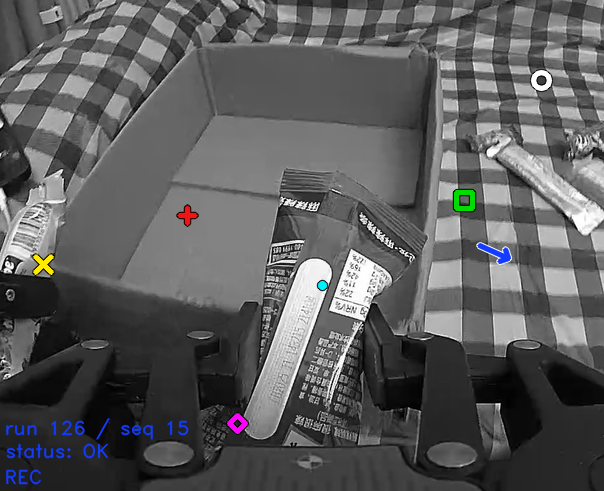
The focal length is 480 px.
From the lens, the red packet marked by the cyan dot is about 5.2 inches away.
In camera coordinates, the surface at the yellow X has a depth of 8.0 inches.
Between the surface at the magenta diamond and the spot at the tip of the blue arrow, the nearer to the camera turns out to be the surface at the magenta diamond.
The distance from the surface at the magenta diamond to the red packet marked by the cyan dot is 1.7 inches.
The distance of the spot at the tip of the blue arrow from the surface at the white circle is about 13.7 inches.
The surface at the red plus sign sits 18.6 inches from the camera.
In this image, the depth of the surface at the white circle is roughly 24.1 inches.
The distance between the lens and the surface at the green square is 19.1 inches.
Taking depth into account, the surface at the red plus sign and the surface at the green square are 11.2 inches apart.
